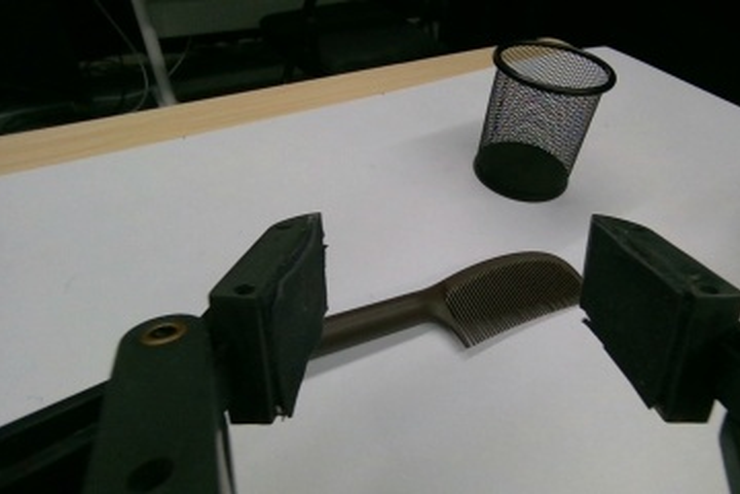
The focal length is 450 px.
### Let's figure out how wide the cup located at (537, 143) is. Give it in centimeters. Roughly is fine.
8 cm.

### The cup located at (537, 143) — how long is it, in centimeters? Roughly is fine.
13 cm.

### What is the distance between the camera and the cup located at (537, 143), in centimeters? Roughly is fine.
33 cm.

